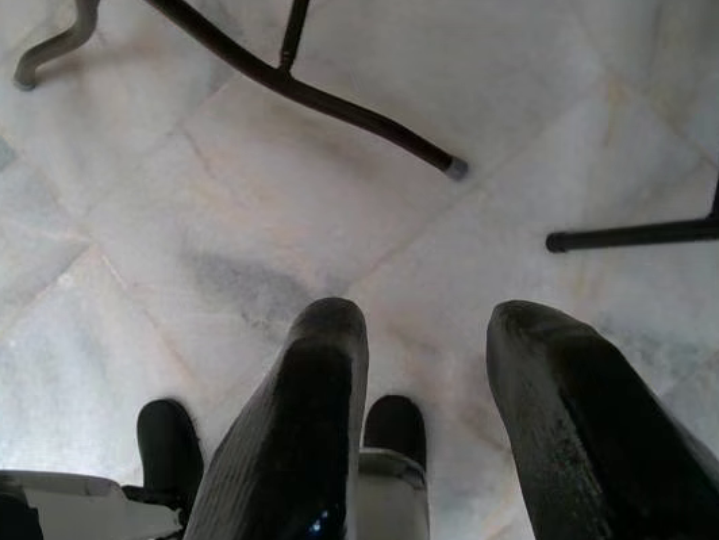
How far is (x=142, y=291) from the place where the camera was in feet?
2.299

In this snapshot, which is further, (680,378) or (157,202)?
(157,202)

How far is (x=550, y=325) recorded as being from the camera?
0.268 ft

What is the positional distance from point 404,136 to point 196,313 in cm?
33.6

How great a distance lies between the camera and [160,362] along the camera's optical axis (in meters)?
0.683

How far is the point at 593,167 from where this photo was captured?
0.665 meters

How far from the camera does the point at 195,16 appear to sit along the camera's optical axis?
498mm

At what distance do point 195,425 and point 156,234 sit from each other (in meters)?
0.251

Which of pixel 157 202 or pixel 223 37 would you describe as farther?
pixel 157 202

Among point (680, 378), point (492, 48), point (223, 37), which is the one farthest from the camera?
point (492, 48)

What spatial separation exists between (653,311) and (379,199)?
1.141 ft

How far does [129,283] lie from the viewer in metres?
0.705

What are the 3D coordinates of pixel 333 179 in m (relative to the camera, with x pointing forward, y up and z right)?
(0.695, 0.114, -0.034)

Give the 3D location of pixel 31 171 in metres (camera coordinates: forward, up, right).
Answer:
(0.755, 0.138, -0.459)

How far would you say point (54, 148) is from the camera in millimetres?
756

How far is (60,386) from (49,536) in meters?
0.370

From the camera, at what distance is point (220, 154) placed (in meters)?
0.718
